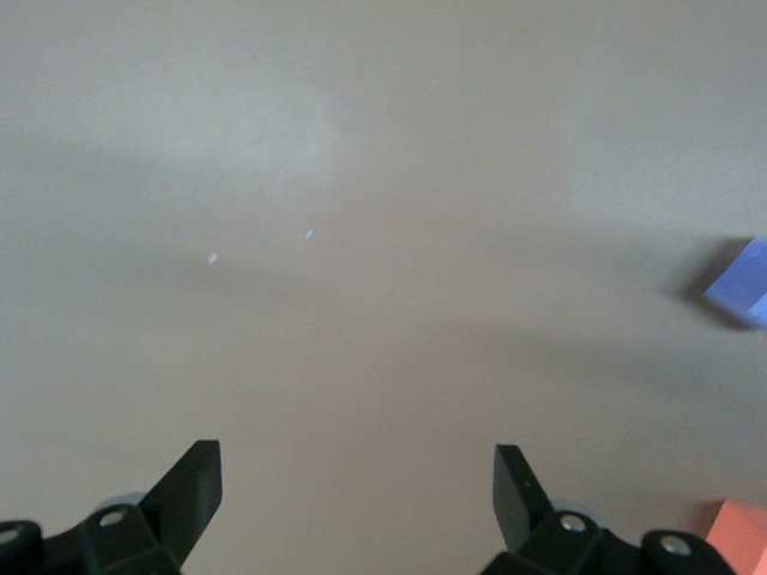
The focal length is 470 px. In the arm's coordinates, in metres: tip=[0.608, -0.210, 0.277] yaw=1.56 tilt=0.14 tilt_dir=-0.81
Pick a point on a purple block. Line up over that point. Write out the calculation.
Purple block: at (738, 292)
Spot straight below the gripper: (406, 303)
Offset right in the picture ≈ 0.280 m
Offset up in the picture ≈ 0.015 m
Picture right, in the arm's axes = (cos(yaw), sin(yaw)) = (cos(1.56), sin(1.56)) = (0.011, 1.000)
Picture up, in the arm's axes = (-sin(yaw), cos(yaw)) = (-1.000, 0.011)
Move = offset right × picture right + offset up × picture up = 0.280 × (0.011, 1.000) + 0.015 × (-1.000, 0.011) = (-0.012, 0.280) m
New position = tip + move = (0.608, -0.210) + (-0.012, 0.280) = (0.596, 0.070) m
Length of the move = √((-0.012)² + 0.280²) = 0.280 m
Lined up already (within 0.02 m)? 0.280 ≥ 0.02, so no
